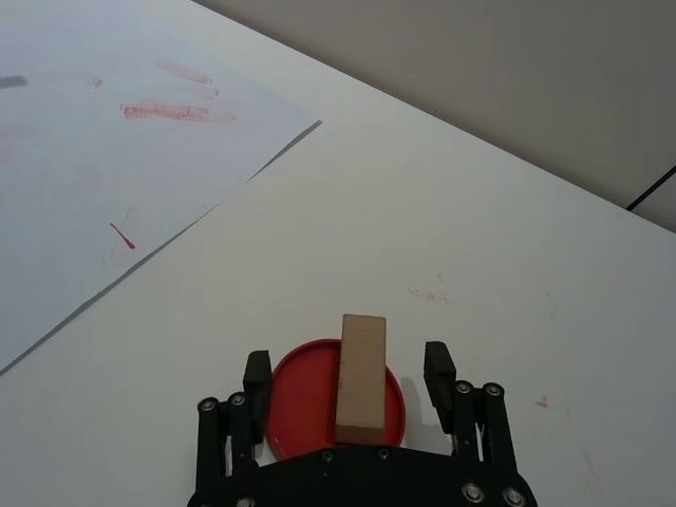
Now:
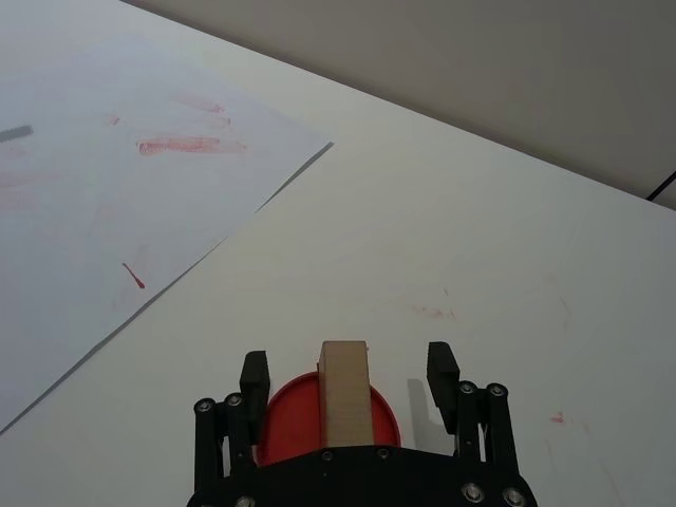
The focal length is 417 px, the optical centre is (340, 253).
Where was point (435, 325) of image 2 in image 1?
[430, 310]
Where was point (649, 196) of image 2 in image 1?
[628, 206]
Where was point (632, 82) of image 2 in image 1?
[622, 94]
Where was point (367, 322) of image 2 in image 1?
[360, 301]
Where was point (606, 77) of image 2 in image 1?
[599, 87]
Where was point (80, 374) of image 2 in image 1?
[61, 332]
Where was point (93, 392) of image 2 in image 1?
[74, 351]
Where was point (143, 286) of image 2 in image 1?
[132, 247]
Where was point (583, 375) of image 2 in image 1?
[566, 366]
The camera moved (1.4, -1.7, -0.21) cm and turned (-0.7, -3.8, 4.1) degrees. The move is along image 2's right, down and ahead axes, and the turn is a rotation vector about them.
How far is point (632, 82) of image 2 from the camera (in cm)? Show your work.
Same point in image 1: (622, 94)
Lens distortion: small
Corrected for the turn = (622, 94) rotated by (0.7, 3.8, -4.1) degrees = (653, 58)
Shift in y = 58 − 82 = -24 px
Pixels from centre = 58 − 253 = -195 px
Depth = (focal length × move down − pixels from centre × move ahead) ÷ shift = (417 × (-1.7) − (-195) × (-0.21)) ÷ (-24) = (-708.9 − 40.95) ÷ (-24) = -749.85 ÷ (-24) = 31.2 cm
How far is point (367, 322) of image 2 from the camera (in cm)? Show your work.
Same point in image 1: (360, 301)
Lens distortion: small
Corrected for the turn = (360, 301) rotated by (0.7, 3.8, -4.1) degrees = (391, 294)
Shift in y = 294 − 322 = -28 px
Pixels from centre = 294 − 253 = 41 px
Depth = (focal length × move down − pixels from centre × move ahead) ÷ shift = (417 × (-1.7) − 41 × (-0.21)) ÷ (-28) = (-708.9 − (-8.61)) ÷ (-28) = -700.29 ÷ (-28) = 25.0 cm
